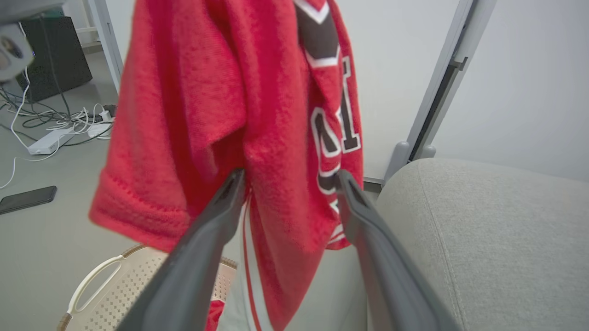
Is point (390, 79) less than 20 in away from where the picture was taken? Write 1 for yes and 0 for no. 0
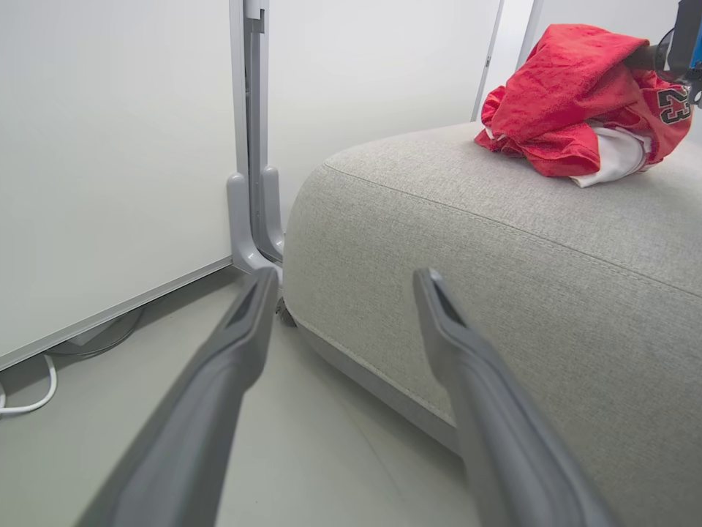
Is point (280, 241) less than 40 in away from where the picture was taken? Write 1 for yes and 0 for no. 1
